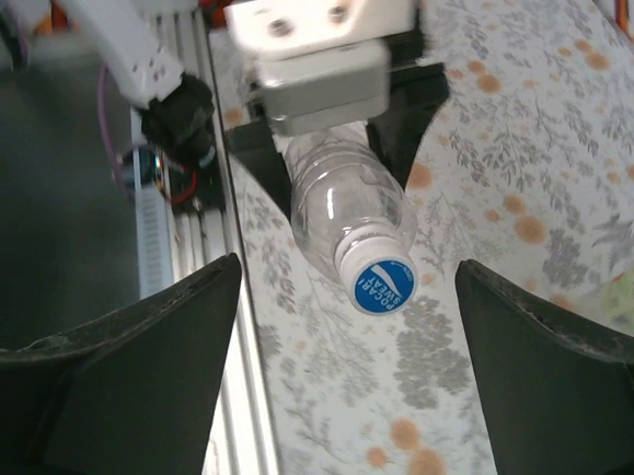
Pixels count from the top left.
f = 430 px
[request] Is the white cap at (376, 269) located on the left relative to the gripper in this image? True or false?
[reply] False.
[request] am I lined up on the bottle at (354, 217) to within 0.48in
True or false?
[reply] False.
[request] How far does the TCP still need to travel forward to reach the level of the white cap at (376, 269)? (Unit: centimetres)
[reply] Approx. 0.9cm.
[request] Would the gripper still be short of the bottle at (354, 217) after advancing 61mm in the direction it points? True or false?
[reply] False.
